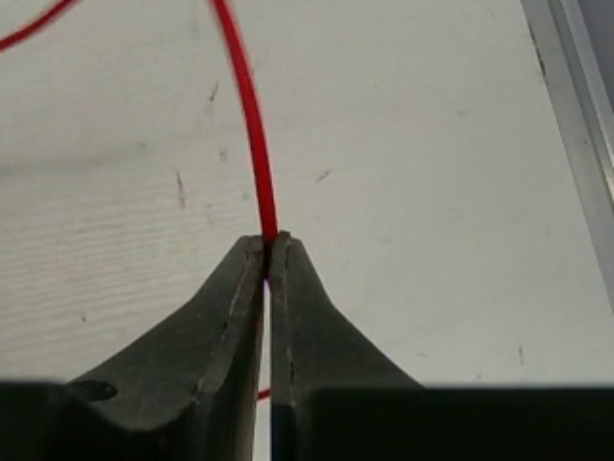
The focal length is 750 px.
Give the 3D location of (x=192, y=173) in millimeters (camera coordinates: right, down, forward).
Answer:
(-49, -25, 320)

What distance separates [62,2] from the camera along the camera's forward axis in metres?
0.316

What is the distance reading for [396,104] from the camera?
34.9 cm

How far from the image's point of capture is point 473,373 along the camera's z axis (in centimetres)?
33.9

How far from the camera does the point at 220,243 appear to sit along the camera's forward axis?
0.319 meters

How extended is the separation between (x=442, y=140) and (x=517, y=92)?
49 mm

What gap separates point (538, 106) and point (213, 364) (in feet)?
1.044

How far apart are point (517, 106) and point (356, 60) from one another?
84 mm

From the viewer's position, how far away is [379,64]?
1.147ft

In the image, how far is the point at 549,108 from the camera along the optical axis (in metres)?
0.368

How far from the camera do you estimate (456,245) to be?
346 mm

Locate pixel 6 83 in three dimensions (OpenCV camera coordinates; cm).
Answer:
(-12.5, -6.1, 30.6)

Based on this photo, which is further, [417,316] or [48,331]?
[417,316]

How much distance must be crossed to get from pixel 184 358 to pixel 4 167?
24.4cm

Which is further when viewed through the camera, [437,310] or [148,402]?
[437,310]

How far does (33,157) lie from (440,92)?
187 millimetres

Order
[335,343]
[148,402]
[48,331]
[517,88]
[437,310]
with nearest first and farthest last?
[148,402] → [335,343] → [48,331] → [437,310] → [517,88]

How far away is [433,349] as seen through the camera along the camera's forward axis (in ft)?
1.102

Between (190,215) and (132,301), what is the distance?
0.140ft

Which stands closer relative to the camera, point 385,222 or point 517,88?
point 385,222

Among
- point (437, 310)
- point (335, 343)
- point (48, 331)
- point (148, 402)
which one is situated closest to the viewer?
point (148, 402)

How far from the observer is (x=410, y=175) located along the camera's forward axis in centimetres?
34.5

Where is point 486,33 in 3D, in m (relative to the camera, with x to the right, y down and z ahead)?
(0.089, -0.098, 0.367)
